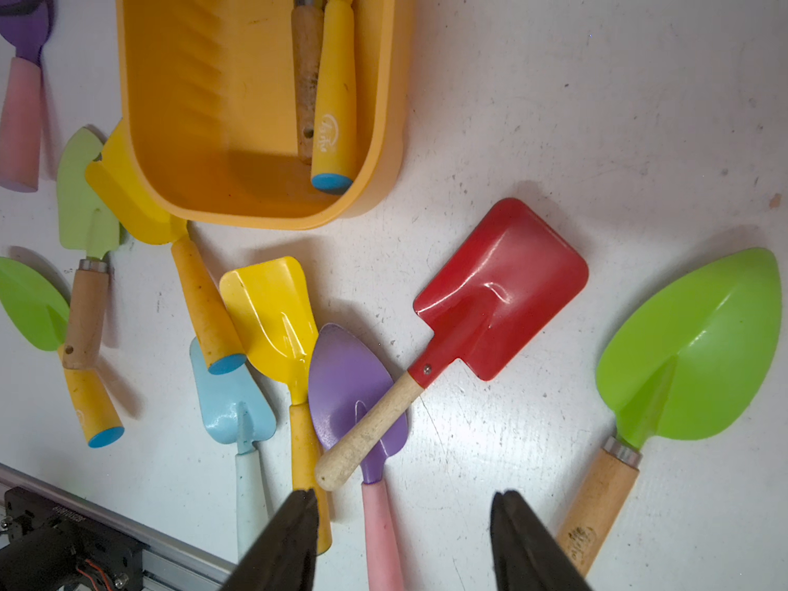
Q1. Camera's-eye view: which sideways move, left or right, would carry the gripper clear of the handle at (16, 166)?
A1. right

Q2. To check whether a tray fits between them, you run a ruler from the purple shovel at (350, 376) toward the handle. Which way in the picture does it point, right or left?
A2. left

Q3. From the camera's perspective, is 'to the left of the purple shovel at (350, 376)' a wrong description of where the red shovel at (513, 275) is?
A3. yes

Q4. If the image is covered over from the top downward, is the yellow shovel at (266, 298) hidden before the handle?
A4. no

Q5. The yellow shovel at (266, 298) would vanish from the frame earliest under a pan in which direction, right or left?
A5. right

Q6. Were the photo printed and hung upside down on a wall, which of the handle or the yellow shovel at (266, 298) would be seen nearer the floor?
A6. the handle

